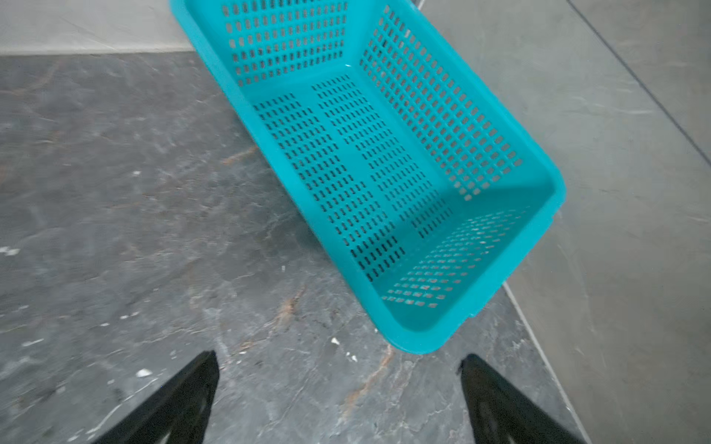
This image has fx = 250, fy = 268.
Straight-line distance, the surface at 420,282 to the empty teal basket seen at 419,344: 84 millimeters.
The camera is separated from the empty teal basket seen at 419,344 by 161 millimeters.
Of the surface at 494,241 and the surface at 294,215, the more remote from the camera is the surface at 294,215.
Of the two, the surface at 420,282 and the surface at 134,82, the one nearest the camera is the surface at 420,282.
Along the camera's viewing axis, the surface at 187,283 is 232 millimeters out.
